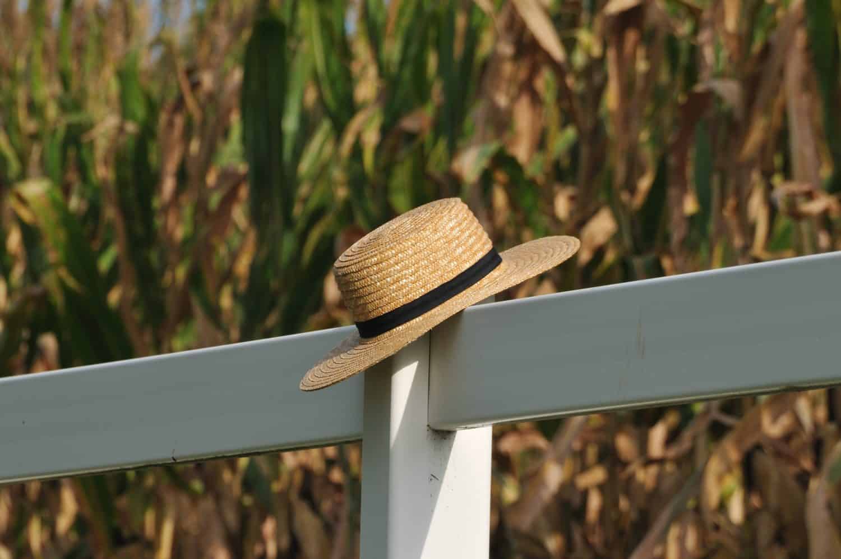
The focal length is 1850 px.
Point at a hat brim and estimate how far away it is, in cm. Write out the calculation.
Location: (414, 329)
Endpoints: (300, 387), (575, 238)
Apparent size = sqrt((575 - 300)**2 + (387 - 238)**2) = 313 px
Physical size ~ 31.6 cm
Distance = focal length * physical size / apparent size = 1850 * 31.6 / 313 = 186.8 cm
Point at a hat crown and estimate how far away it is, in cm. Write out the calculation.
Location: (409, 257)
Endpoints: (341, 296), (477, 220)
Apparent size = sqrt((477 - 341)**2 + (296 - 220)**2) = 156 px
Physical size ~ 17.0 cm
Distance = focal length * physical size / apparent size = 1850 * 17.0 / 156 = 201.6 cm
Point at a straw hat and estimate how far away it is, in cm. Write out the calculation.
Location: (421, 281)
Endpoints: (300, 385), (575, 238)
Apparent size = sqrt((575 - 300)**2 + (385 - 238)**2) = 312 px
Physical size ~ 33.5 cm
Distance = focal length * physical size / apparent size = 1850 * 33.5 / 312 = 198.6 cm
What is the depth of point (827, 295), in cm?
153.3
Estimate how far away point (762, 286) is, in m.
1.57
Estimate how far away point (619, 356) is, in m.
1.65
